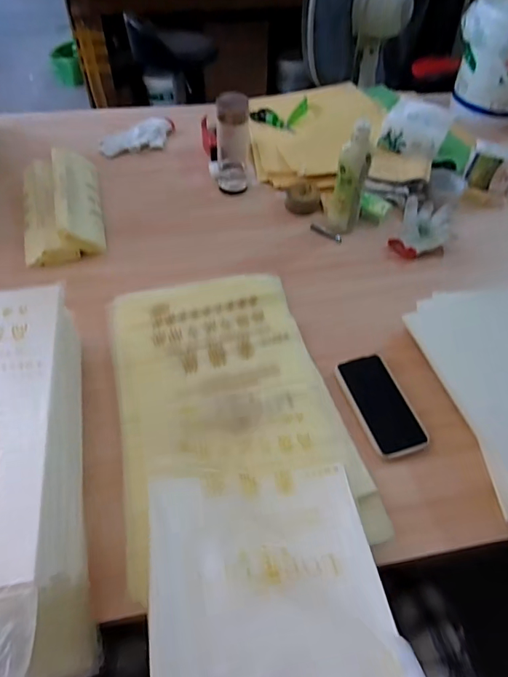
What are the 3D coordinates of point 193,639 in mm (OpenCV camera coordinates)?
(-60, 295, 442)

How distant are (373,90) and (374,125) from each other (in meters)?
0.352

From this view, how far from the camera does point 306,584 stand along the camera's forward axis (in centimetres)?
49.8

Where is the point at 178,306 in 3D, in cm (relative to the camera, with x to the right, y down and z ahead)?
(-12.9, -5.4, 77.1)

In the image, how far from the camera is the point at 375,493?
58.4cm

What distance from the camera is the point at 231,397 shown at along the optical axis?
0.669 meters

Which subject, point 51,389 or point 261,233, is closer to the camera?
point 51,389

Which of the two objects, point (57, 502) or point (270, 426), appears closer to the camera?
point (57, 502)

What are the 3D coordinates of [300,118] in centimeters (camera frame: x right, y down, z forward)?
(11.5, -54.6, 111.6)

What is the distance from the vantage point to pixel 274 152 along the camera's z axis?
1.062 meters

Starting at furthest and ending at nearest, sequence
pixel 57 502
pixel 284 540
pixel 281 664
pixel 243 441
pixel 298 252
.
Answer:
pixel 298 252
pixel 243 441
pixel 284 540
pixel 57 502
pixel 281 664

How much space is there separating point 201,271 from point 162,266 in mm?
80

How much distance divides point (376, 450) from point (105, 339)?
46.8 centimetres

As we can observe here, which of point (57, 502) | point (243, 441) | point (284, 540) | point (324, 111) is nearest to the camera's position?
point (57, 502)

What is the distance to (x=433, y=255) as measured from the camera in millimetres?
877

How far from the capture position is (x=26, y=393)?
51.5 cm

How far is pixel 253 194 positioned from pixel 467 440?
2.136 feet

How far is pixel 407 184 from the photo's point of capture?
0.946m

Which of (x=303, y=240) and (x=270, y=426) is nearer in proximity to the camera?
(x=270, y=426)

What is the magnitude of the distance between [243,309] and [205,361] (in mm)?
124

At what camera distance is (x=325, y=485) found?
582mm

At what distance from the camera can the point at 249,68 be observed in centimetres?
253.6

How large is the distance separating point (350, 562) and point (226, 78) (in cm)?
270.0
